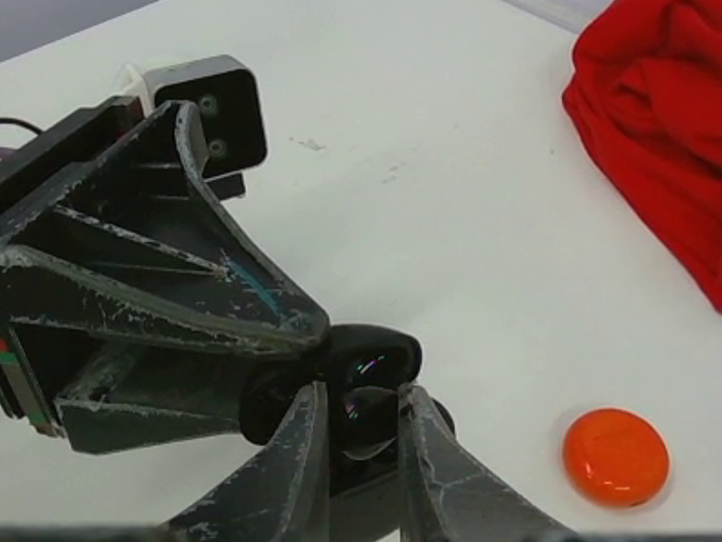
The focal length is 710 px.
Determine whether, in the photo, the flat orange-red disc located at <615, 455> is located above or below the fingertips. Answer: Below
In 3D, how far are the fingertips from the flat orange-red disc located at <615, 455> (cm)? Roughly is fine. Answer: Approx. 22 centimetres
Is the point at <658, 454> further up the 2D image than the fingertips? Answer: No
